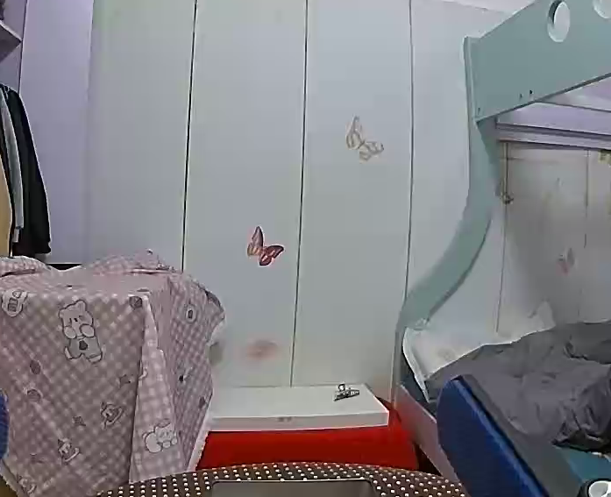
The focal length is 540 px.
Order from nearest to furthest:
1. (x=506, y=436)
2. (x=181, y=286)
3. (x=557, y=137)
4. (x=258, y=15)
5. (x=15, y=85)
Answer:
(x=506, y=436), (x=181, y=286), (x=15, y=85), (x=258, y=15), (x=557, y=137)

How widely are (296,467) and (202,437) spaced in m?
0.971

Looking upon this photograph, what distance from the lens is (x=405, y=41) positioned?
1871 millimetres

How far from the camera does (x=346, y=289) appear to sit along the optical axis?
6.215 feet

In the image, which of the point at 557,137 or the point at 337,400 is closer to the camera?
the point at 337,400

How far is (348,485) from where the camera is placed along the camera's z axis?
0.454m

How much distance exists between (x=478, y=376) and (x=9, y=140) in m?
1.549

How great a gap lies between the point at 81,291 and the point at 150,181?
0.730 m

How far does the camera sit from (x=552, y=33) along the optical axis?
1339 mm

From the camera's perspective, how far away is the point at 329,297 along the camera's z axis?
1.887 metres

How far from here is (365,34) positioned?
1849 mm

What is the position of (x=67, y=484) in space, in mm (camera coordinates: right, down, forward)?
(-509, 532, 1040)

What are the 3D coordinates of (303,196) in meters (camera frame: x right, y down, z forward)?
(-0.005, -0.176, 1.852)

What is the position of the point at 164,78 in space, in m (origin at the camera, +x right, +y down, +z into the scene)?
(-0.473, -0.584, 1.752)

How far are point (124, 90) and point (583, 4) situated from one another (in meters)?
1.464

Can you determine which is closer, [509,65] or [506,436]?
[506,436]

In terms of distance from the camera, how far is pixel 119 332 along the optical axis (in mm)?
1069

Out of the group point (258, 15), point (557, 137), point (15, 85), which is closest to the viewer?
point (15, 85)

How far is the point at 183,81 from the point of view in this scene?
176.3cm

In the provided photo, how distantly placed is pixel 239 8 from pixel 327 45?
336mm

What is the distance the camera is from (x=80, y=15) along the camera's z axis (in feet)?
5.279

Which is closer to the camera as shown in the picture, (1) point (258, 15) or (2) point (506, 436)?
(2) point (506, 436)

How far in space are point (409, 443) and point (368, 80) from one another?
4.024 ft
